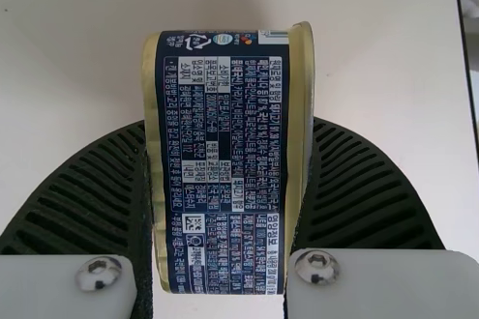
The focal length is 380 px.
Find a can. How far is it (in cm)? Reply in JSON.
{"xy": [227, 93], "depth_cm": 10.3}
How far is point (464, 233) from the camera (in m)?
0.226
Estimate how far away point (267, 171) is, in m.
0.108
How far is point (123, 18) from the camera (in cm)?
16.6
